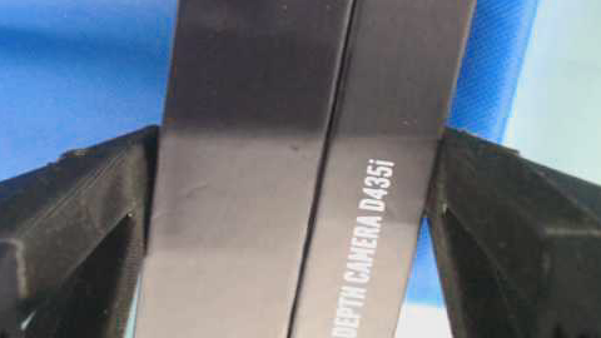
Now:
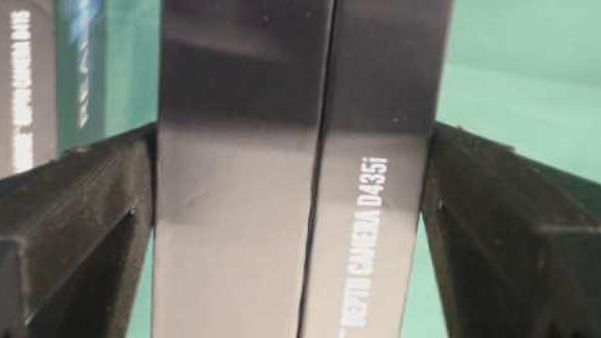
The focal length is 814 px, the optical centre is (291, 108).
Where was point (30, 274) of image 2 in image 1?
on the gripper
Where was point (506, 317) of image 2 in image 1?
on the gripper
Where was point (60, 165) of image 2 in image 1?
on the gripper
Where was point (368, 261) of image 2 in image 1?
moved
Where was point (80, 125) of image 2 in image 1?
out of view
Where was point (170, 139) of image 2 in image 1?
moved
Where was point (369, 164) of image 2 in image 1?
moved
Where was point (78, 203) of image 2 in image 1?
on the gripper
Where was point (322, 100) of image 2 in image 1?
moved
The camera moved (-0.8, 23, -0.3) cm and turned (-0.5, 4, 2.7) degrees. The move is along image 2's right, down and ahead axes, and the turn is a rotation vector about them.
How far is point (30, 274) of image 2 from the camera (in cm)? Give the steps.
Match in image 1: it moves with the camera, so can't triangulate
Depth ≈ 10.1 cm
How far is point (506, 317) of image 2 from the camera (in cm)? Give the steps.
Match in image 1: it moves with the camera, so can't triangulate
Depth ≈ 11.7 cm
